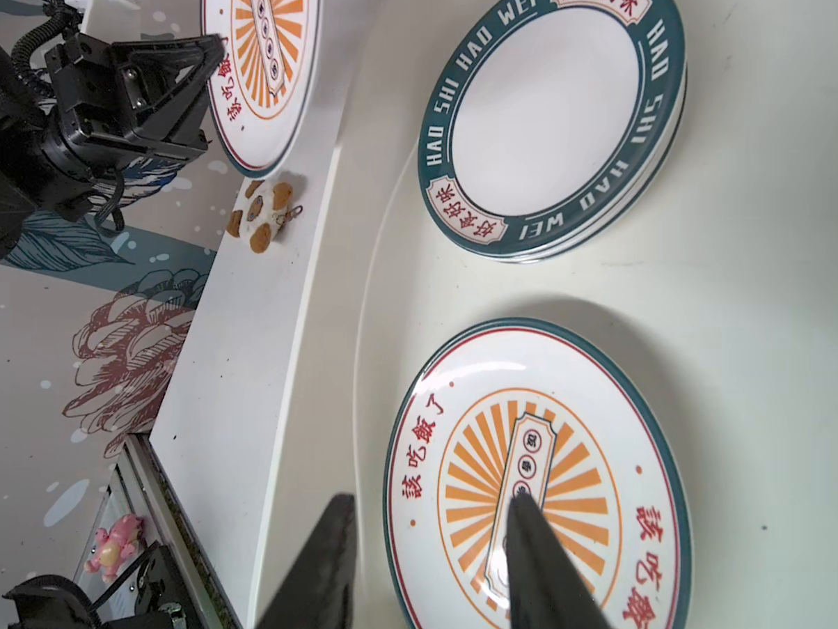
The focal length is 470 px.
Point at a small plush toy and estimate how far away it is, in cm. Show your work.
Position in the image: (262, 212)
Opposite edges: (245, 236), (284, 181)
Size in pixels = √((284 - 245)² + (236 - 181)²) = 67 px
Real size ≈ 7.2 cm
Distance from the camera = focal length × real size / size in pixels = 470 × 7.2 / 67 = 50.5 cm
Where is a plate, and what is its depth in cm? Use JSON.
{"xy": [523, 412], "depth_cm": 26.8}
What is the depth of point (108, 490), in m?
0.67
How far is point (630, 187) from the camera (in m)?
0.23
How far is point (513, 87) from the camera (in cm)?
32.6
